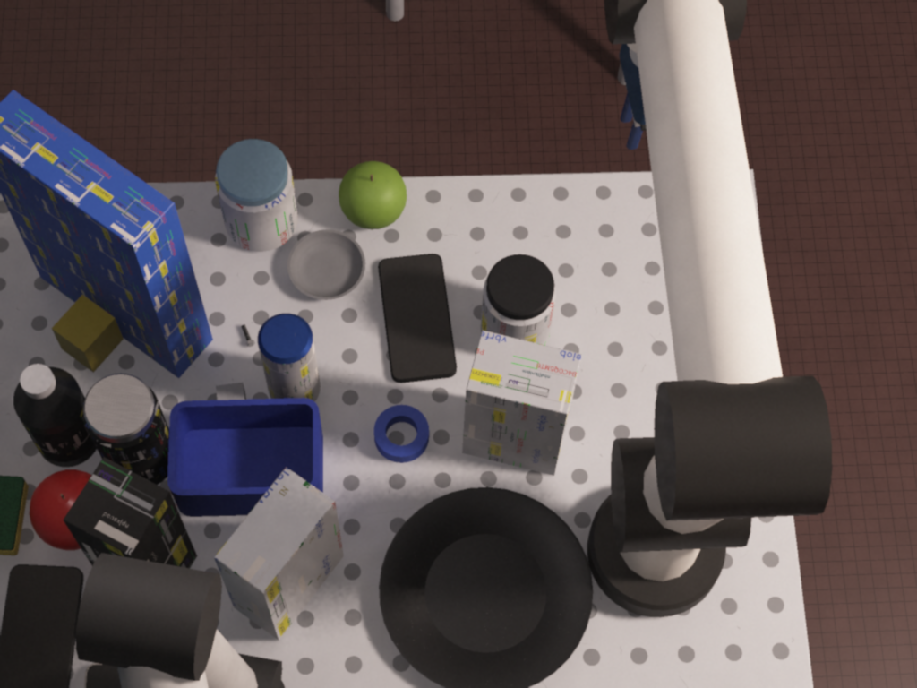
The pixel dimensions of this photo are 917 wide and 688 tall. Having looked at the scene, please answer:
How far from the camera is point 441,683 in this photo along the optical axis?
1.64 metres

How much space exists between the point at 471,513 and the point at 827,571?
0.86m

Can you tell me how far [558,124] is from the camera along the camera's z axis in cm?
266.9

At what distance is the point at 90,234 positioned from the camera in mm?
1554

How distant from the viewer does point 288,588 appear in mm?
1581

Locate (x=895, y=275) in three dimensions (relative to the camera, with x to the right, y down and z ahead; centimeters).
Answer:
(65.0, -10.2, 257.7)

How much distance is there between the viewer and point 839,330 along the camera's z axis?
8.334 ft

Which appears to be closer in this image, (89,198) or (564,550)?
(89,198)

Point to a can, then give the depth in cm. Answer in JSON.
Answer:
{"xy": [288, 357], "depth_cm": 164.2}

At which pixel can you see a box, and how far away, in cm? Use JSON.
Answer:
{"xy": [281, 553], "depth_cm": 152.4}

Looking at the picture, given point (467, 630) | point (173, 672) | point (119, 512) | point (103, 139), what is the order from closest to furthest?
1. point (173, 672)
2. point (119, 512)
3. point (467, 630)
4. point (103, 139)

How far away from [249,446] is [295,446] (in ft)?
0.15

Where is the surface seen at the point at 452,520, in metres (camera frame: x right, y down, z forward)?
(-0.006, 0.174, 1.710)

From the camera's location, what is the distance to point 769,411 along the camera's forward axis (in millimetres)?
1217

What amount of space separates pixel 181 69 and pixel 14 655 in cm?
126.9

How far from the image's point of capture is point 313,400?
1.76 meters

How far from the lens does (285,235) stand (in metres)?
1.82

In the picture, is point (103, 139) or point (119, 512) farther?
point (103, 139)

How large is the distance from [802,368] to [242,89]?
953mm
